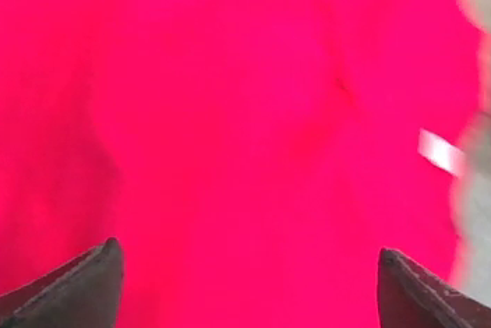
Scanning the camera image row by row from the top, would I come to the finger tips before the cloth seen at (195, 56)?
no

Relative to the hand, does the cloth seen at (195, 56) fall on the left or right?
left

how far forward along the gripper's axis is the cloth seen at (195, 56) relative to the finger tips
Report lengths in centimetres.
19.4

